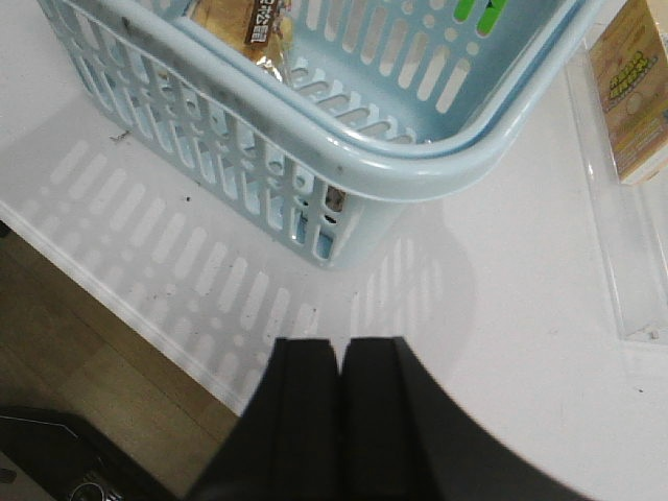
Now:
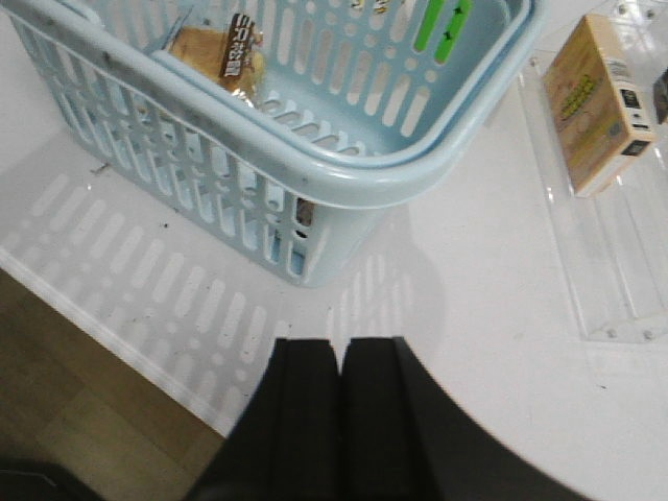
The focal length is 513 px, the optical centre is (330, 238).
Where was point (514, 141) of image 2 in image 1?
[556, 119]
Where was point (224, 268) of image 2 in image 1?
[246, 246]
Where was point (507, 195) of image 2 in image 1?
[546, 178]
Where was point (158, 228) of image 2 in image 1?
[180, 201]
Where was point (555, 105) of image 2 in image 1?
[603, 83]
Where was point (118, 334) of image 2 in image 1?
[138, 310]
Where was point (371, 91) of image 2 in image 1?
[406, 61]
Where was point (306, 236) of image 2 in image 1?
[335, 222]
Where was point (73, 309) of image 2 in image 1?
[92, 282]
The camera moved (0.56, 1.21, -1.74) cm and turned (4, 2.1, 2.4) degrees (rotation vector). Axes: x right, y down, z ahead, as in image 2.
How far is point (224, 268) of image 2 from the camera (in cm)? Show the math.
Match in image 1: (246, 246)
Lens distortion: small
Without the rotation = (246, 246) rotated by (-4, -2.1, -2.4) degrees = (227, 286)
Shift in y = 286 - 268 = 18 px
Pixels from centre = 286 - 238 = 48 px
Depth = (focal length * move down - pixels from centre * move ahead) / shift = (513 * 1.21 - 48 * (-1.74)) / 18 = (620.73 - (-83.52)) / 18 = 704.25 / 18 = 39.1 cm
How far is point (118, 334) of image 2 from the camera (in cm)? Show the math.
Match in image 1: (138, 310)
Lens distortion: small
Without the rotation = (138, 310) rotated by (-4, -2.1, -2.4) degrees = (118, 357)
Shift in y = 357 - 334 = 23 px
Pixels from centre = 357 - 238 = 119 px
Depth = (focal length * move down - pixels from centre * move ahead) / shift = (513 * 1.21 - 119 * (-1.74)) / 23 = (620.73 - (-207.06)) / 23 = 827.79 / 23 = 36.0 cm
